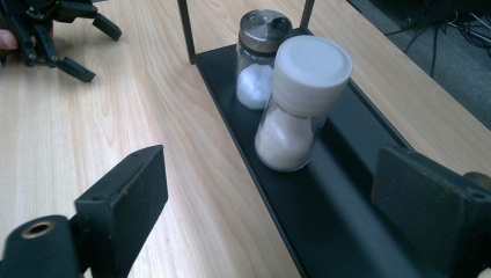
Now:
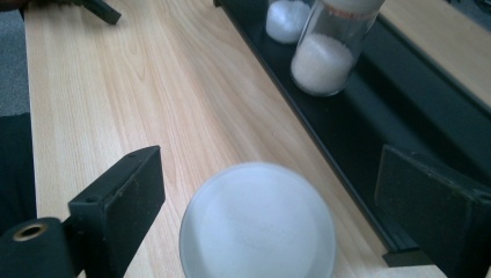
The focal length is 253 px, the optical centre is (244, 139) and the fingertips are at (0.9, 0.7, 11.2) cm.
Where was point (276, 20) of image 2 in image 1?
[244, 88]
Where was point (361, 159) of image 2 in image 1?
[318, 240]
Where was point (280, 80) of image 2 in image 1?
[245, 151]
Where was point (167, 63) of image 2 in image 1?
[137, 126]
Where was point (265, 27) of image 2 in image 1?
[236, 92]
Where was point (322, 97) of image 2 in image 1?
[285, 171]
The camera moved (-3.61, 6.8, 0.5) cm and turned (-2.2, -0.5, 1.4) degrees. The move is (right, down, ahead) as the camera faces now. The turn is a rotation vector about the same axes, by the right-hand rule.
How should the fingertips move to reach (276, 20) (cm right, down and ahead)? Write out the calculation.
In image 1: (244, 88)
Lens distortion: small
Without the rotation = (244, 88) rotated by (2.2, 0.5, -1.4) degrees = (245, 78)
Disparity in y = 78 - 20 = 58 px
Pixels from centre = 78 - 139 = -61 px
Depth = (focal length * move down - pixels from centre * move ahead) / disparity = (253 * 6.8 - (-61) * 0.5) / 58 = (1720.4 - (-30.5)) / 58 = 1750.9 / 58 = 30.2 cm
Right of the camera = (x - centre x) * depth / focal length = (276 - 244) * 30.2 / 253 = 3.8 cm
Down from the camera = (y - centre y) * depth / focal length = (20 - 139) * 30.2 / 253 = -14.2 cm
Offset = (right, down, depth) - fingertips = (3.8, -14.2, 30.2) - (0.9, 0.7, 11.2) = (2.9, -14.9, 19.0) cm
Would the fingertips close on that exact spot? no
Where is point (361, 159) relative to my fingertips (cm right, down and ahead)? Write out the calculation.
In image 1: (318, 240)
Lens distortion: small
Without the rotation = (318, 240) rotated by (2.2, 0.5, -1.4) degrees = (322, 227)
Disparity in y = 227 - 159 = 68 px
Pixels from centre = 227 - 139 = 88 px
Depth = (focal length * move down - pixels from centre * move ahead) / disparity = (253 * 6.8 - 88 * 0.5) / 68 = (1720.4 - 44) / 68 = 1676.4 / 68 = 24.7 cm
Right of the camera = (x - centre x) * depth / focal length = (361 - 244) * 24.7 / 253 = 11.4 cm
Down from the camera = (y - centre y) * depth / focal length = (159 - 139) * 24.7 / 253 = 2.0 cm
Offset = (right, down, depth) - fingertips = (11.4, 2.0, 24.7) - (0.9, 0.7, 11.2) = (10.5, 1.3, 13.5) cm
Would the fingertips close on that exact spot? no
